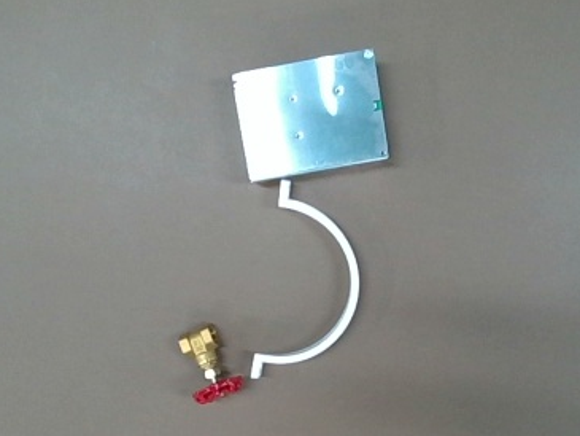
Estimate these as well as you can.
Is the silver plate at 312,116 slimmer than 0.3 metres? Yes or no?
yes

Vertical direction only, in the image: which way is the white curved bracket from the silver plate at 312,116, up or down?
down

